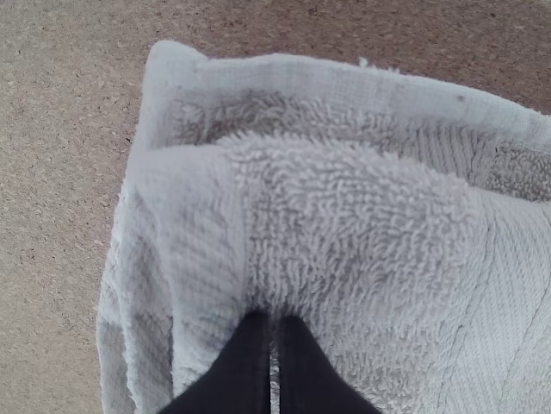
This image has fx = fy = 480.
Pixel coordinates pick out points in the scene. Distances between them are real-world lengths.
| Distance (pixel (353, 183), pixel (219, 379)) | 2 inches. |
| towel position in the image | (344, 216) |
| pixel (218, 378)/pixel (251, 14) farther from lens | Pixel (251, 14). |
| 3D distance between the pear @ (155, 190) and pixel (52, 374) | No pear in this image. |
